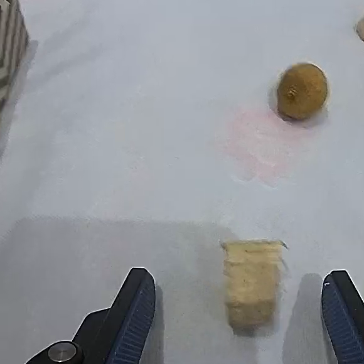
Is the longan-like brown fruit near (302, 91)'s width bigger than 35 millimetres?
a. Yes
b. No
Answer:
b
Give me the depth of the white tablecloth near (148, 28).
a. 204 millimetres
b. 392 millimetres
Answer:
a
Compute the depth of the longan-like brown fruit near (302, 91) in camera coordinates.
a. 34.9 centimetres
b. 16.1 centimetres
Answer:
b
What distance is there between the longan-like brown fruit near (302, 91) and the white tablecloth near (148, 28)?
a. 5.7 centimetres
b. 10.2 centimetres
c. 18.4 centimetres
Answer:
b
